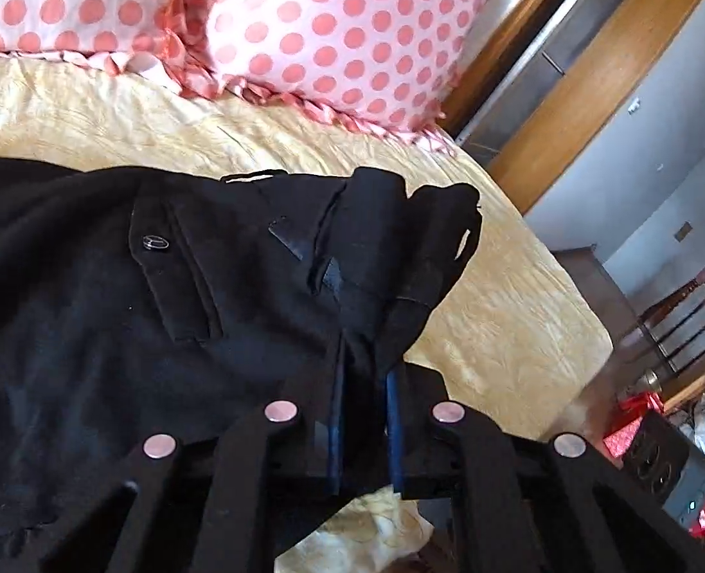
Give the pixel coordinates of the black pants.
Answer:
(13, 321)

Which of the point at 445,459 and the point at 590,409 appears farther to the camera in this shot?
the point at 590,409

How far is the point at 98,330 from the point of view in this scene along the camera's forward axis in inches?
5.85

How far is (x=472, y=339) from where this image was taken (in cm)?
35.1

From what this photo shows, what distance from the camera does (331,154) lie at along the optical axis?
43.5 cm

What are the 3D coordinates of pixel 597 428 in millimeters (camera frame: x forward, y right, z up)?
(1823, 1360, -851)

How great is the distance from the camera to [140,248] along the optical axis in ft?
0.598

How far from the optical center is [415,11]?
0.421 metres

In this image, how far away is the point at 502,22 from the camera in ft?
2.253

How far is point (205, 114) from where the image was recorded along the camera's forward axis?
34.7 cm

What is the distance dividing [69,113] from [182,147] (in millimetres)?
114

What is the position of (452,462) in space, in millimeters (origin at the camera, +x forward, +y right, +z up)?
(71, 19, -35)

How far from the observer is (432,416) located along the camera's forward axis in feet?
0.261

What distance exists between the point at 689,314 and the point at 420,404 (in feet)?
15.193

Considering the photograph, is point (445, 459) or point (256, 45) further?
point (256, 45)

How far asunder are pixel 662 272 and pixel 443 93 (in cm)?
445.4

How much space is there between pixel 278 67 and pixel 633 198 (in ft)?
11.114

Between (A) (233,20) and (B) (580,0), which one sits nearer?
(A) (233,20)
